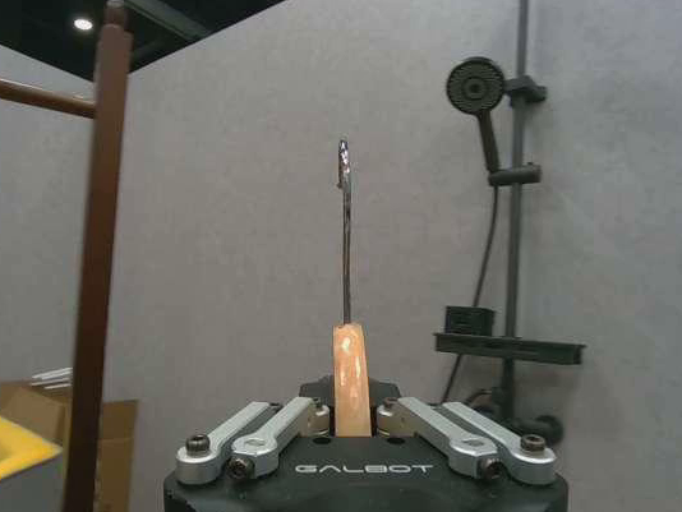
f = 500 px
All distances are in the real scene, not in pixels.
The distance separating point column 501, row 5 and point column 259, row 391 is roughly 1.22 m.
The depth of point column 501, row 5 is 1.21 m.
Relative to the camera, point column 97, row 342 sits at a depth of 0.61 m.
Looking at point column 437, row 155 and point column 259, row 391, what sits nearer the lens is point column 437, row 155.
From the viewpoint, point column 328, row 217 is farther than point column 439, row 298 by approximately 0.24 m.
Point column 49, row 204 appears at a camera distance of 1.80 m.
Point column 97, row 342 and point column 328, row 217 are 0.90 m apart.
